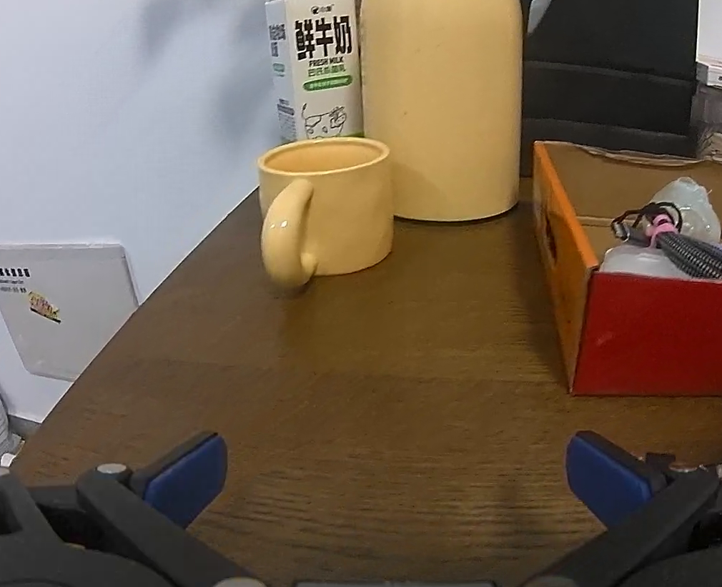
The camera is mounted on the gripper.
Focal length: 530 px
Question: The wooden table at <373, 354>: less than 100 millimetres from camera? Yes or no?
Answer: No.

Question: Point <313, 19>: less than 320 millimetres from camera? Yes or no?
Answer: No.

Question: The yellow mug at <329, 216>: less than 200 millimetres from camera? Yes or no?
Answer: No.

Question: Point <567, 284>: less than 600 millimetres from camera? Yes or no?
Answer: Yes.

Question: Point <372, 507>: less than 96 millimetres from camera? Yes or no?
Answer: No.

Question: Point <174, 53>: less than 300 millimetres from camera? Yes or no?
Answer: No.

